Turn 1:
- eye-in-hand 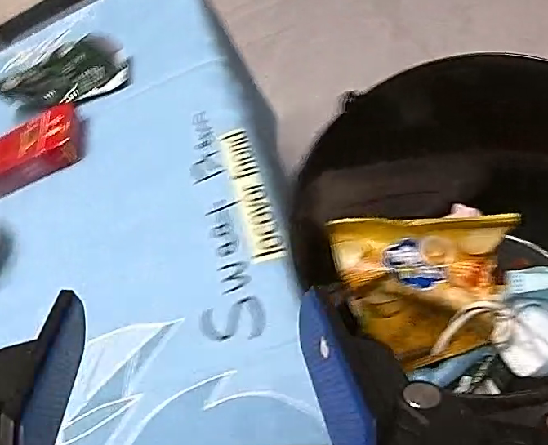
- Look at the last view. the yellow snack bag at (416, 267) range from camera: 296 mm
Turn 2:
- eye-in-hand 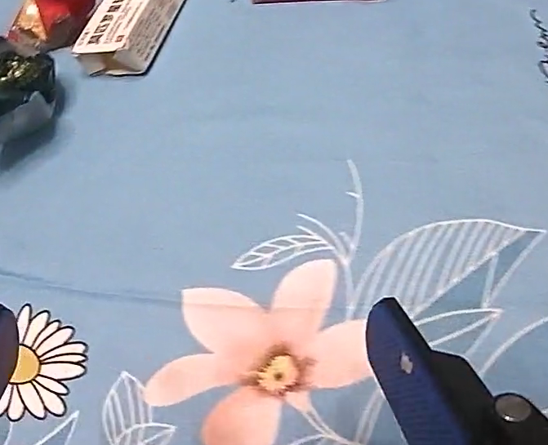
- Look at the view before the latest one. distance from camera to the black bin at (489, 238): 289 mm
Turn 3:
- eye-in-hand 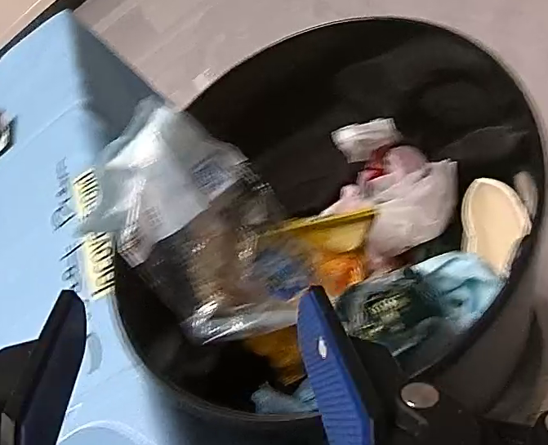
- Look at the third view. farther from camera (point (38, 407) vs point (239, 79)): Point (239, 79)
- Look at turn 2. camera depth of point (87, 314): 214 mm
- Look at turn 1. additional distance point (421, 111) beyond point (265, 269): 59 mm
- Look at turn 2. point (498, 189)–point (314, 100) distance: 106 mm
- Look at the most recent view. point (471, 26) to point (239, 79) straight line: 677 mm
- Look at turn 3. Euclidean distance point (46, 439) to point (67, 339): 24 mm
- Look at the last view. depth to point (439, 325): 210 mm
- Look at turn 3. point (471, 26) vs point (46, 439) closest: Point (46, 439)
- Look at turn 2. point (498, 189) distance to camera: 222 mm
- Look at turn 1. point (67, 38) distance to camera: 527 mm
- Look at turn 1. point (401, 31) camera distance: 1040 mm
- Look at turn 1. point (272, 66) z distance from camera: 1104 mm
